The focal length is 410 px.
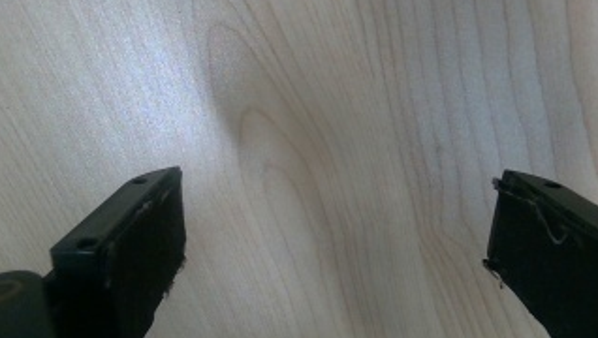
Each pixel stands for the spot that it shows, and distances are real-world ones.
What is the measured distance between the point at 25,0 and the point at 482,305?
200 mm

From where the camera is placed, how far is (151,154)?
0.14 meters

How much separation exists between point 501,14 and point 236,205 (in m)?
0.11

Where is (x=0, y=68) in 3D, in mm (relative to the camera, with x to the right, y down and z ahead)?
(-96, -32, 130)

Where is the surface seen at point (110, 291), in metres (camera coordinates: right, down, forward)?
(-0.031, 0.020, 0.066)

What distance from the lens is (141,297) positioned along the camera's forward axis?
0.254ft

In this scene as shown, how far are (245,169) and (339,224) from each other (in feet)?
0.13

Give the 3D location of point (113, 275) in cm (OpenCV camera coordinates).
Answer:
(-3.1, 1.8, 6.6)

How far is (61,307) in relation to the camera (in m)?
0.07

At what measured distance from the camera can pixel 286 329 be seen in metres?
0.17

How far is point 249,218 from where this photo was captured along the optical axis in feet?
0.49

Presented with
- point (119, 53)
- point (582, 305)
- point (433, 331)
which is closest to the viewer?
point (582, 305)

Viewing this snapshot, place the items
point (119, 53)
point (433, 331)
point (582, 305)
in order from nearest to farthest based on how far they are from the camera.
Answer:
point (582, 305)
point (119, 53)
point (433, 331)

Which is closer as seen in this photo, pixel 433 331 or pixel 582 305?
pixel 582 305

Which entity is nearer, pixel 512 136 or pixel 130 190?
pixel 130 190

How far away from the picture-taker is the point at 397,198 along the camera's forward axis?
0.15m

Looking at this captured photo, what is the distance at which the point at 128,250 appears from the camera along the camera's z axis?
72mm

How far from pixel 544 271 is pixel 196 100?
11.0cm

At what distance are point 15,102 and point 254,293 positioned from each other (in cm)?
10.8

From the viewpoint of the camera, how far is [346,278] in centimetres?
16.1

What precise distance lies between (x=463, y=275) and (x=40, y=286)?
150 mm

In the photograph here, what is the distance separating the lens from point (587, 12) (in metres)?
0.14

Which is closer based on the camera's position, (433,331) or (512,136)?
(512,136)
